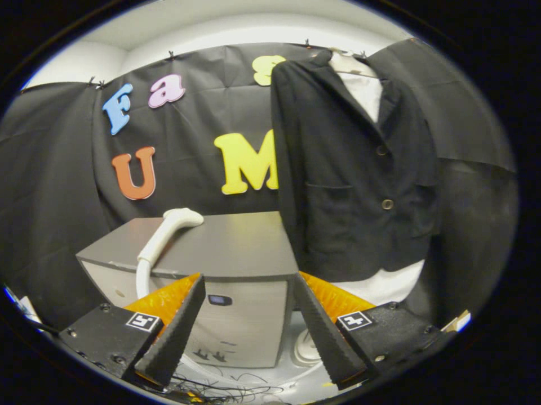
Operator: Tell me the distance from the viewpoint to the point at 139,129. Use centimetres.
Robot: 65.6
Operator: camera to the point at 285,314 distance pls
Use centimetres.
Robot: 28.1
Operator: What's farther from the viewpoint: the point at 256,95 or the point at 341,146?
Robot: point at 256,95
Operator: Based on this photo, what's the distance between the point at 139,129 and the point at 238,230 (centimetres)?
Robot: 79.7
Operator: From where the camera sits, does the point at 238,230 lie nearer than the point at 174,159? (yes/no)
Robot: yes
Operator: Report the depth value at the point at 238,116. Use centimetres.
Robot: 71.5
